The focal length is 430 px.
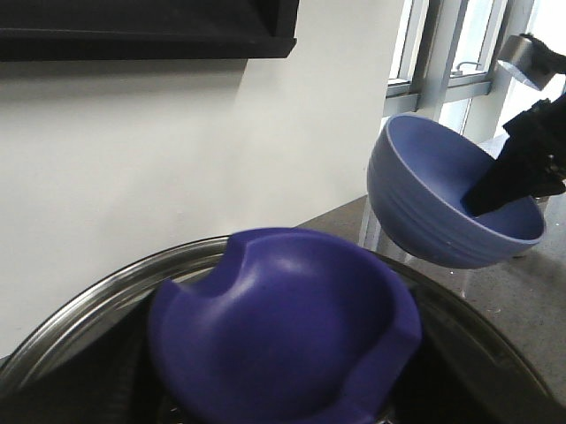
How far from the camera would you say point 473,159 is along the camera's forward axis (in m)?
0.407

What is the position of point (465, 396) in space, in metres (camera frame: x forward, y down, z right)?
(0.062, 0.028, 0.025)

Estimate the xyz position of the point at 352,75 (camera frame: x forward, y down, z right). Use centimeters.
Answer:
(73.9, -20.1, 11.7)

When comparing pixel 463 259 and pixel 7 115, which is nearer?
pixel 463 259

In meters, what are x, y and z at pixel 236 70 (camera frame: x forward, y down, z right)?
(0.549, -0.156, -0.059)

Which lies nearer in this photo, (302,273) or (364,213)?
(302,273)

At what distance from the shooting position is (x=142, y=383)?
2.76 inches

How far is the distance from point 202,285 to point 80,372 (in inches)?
1.30

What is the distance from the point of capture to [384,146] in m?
0.336

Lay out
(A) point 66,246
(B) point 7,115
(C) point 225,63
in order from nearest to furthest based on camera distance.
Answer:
(B) point 7,115 < (A) point 66,246 < (C) point 225,63

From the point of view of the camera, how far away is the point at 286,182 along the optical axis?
707mm

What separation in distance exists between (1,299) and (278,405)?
1.482 feet

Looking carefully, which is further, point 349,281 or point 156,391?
point 349,281

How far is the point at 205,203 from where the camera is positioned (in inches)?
23.17

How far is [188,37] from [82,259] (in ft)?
0.858

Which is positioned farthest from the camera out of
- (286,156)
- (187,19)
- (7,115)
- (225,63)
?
(286,156)

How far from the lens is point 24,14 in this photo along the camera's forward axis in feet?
1.023

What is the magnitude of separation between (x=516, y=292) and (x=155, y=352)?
70.5cm

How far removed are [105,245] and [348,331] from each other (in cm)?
46.0

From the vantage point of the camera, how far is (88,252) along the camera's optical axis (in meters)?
0.479

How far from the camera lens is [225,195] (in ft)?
2.004

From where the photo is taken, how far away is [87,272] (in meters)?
0.487
